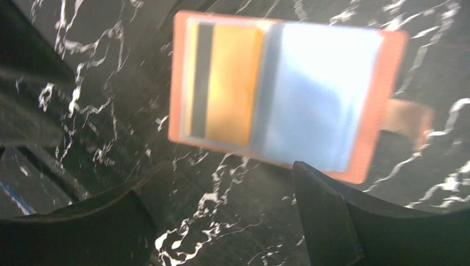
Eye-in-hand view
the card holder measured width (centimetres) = 10.6
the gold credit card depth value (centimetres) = 18.0
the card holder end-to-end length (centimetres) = 16.3
